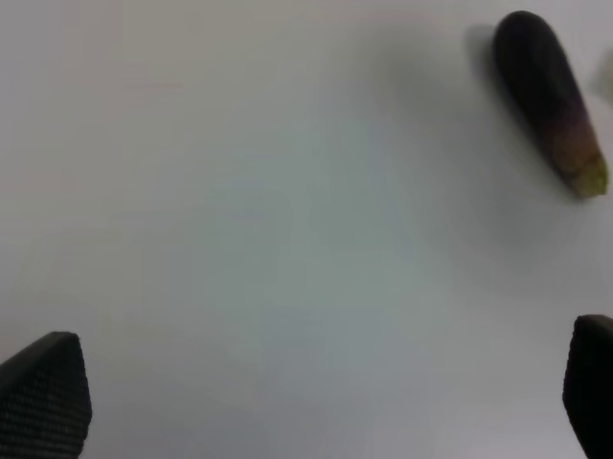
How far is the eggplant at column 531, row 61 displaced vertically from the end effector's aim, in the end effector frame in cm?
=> up: 1.5
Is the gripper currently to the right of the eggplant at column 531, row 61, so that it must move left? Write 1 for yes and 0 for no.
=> 0
